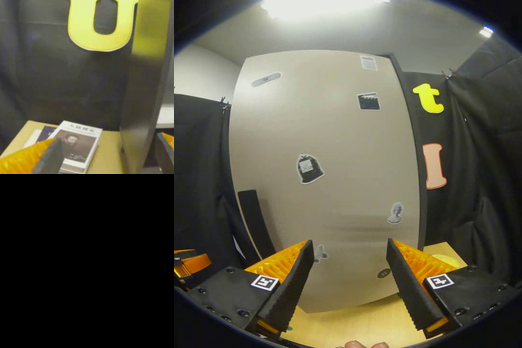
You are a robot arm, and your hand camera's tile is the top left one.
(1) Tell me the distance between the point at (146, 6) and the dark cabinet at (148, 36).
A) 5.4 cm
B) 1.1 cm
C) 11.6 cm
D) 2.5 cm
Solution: C
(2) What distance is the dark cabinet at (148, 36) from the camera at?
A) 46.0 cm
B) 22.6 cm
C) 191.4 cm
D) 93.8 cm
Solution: A
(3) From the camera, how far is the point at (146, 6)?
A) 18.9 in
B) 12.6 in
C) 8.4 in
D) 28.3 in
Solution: A
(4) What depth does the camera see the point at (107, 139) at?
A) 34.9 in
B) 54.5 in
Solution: A
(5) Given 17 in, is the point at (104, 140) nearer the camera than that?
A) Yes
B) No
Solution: B
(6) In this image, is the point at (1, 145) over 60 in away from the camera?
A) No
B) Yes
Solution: A
